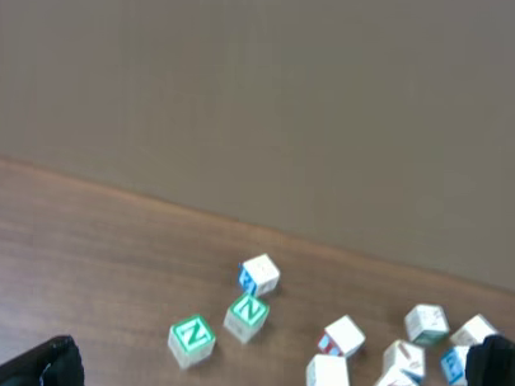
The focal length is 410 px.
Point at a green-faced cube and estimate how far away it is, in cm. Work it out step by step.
Location: (192, 338)
Edge pixels: (181, 320), (201, 359)
Span in the image = √((201 − 181)² + (359 − 320)²) = 44 px
Physical span ≈ 3.7 cm
Distance from the camera = focal length × physical span / span in the image = 410 × 3.7 / 44 = 34.5 cm
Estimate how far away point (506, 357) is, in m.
0.086
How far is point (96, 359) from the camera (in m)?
0.348
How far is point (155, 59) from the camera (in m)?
0.377
